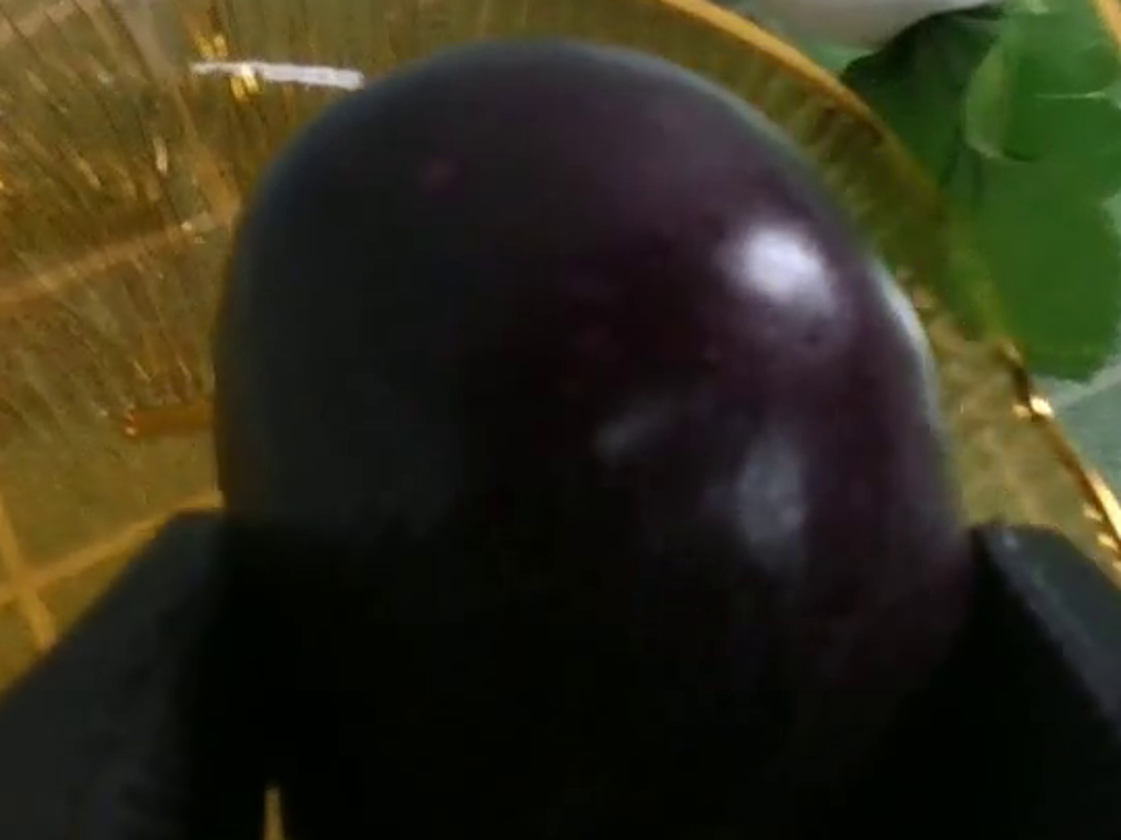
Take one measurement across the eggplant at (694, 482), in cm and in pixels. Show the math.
Actual span: about 4.1 cm
Opposite edges: (221, 482), (951, 482)
Span in pixels = 951 - 221 = 730 px
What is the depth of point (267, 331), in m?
0.102
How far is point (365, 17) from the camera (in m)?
0.271
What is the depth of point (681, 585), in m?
0.092
